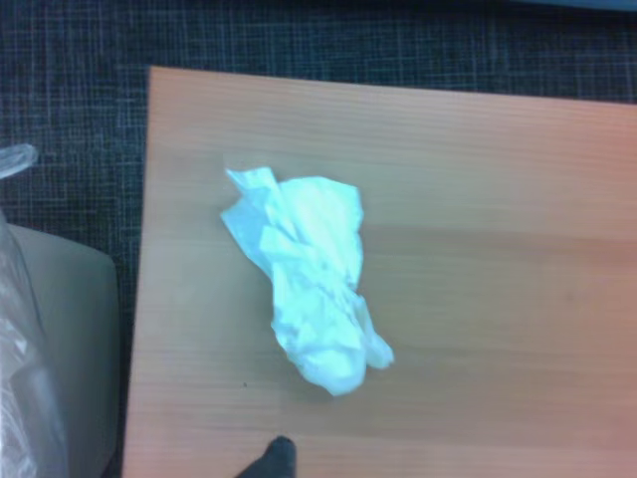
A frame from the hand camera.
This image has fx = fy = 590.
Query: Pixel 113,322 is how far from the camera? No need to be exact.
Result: 71 cm
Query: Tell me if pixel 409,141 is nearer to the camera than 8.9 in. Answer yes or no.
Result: No
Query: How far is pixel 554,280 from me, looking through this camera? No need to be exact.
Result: 29 cm
